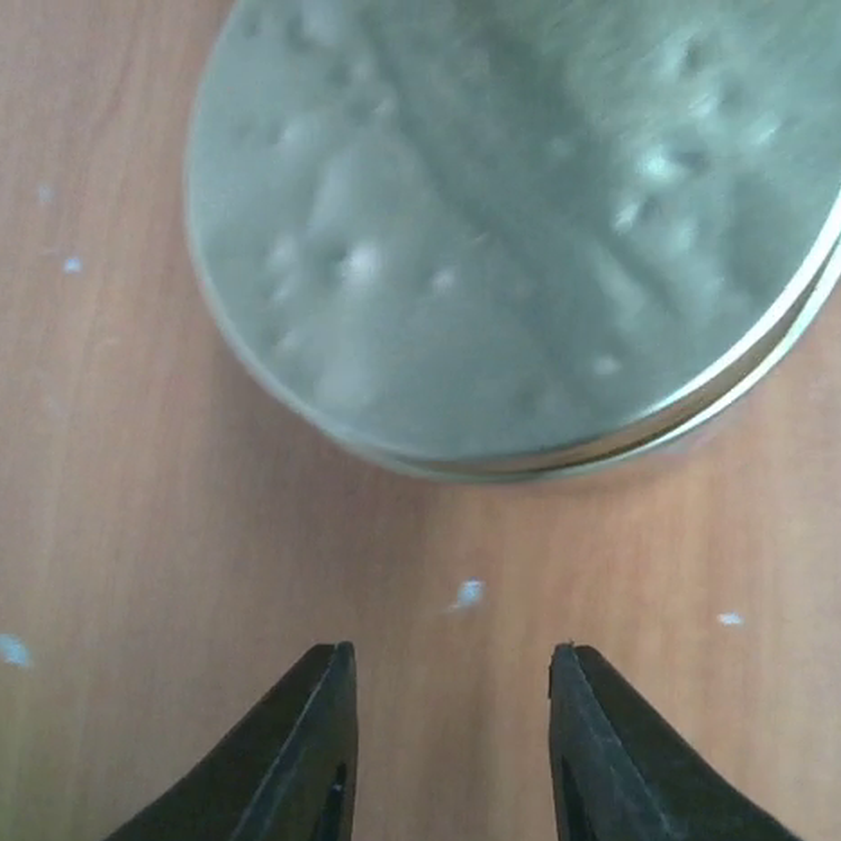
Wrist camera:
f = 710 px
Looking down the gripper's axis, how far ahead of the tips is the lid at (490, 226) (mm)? 13
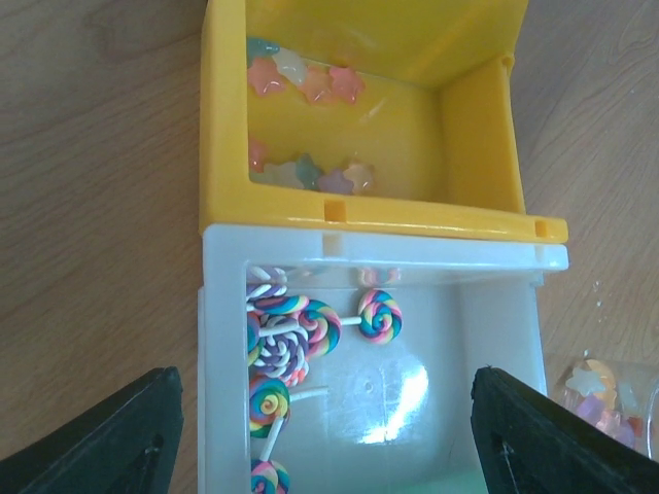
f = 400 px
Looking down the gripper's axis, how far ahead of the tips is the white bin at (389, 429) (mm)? 71
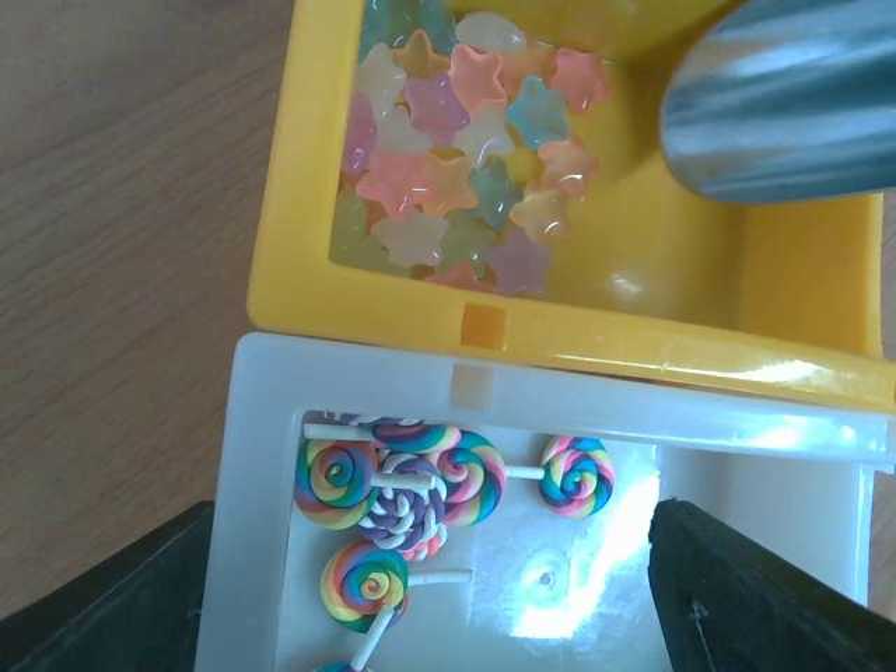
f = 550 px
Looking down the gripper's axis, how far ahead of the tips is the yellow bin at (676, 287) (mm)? 105
